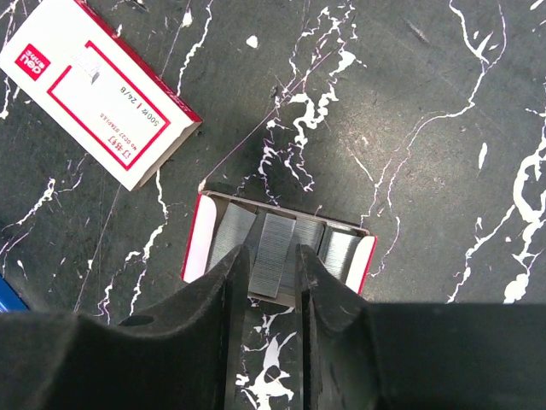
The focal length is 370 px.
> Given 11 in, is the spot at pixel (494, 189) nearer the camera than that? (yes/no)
Yes
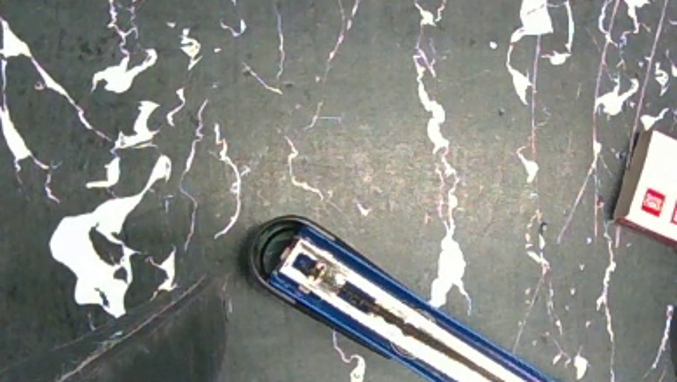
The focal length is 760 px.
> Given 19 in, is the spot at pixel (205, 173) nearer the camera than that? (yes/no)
Yes
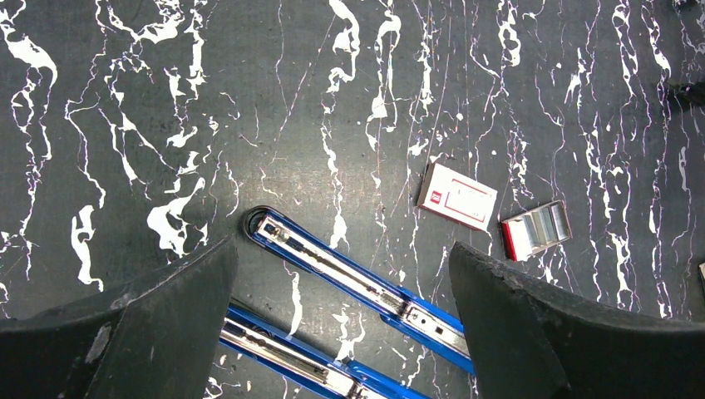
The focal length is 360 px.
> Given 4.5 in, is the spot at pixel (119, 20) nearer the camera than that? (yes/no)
No
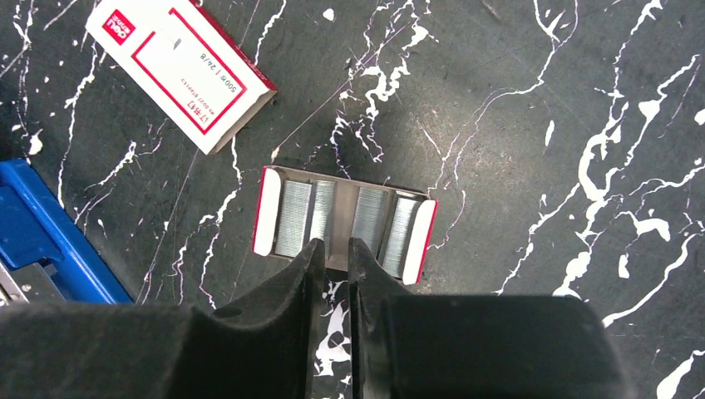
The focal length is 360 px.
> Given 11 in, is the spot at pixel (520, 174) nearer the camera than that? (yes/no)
Yes
